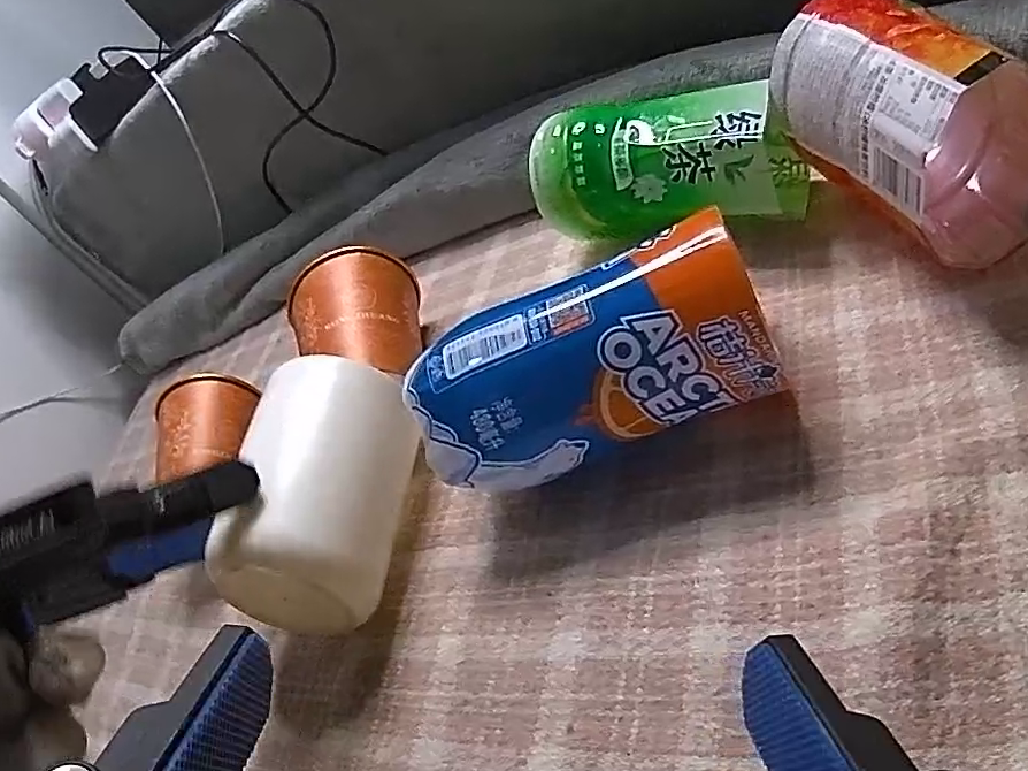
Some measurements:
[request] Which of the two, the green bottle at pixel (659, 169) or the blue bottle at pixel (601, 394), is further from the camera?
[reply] green bottle
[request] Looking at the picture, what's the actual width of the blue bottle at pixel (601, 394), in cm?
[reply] 5.5
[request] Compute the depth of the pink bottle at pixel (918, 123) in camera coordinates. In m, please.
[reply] 0.169
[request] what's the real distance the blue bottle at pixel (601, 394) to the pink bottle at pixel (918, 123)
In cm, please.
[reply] 13.3
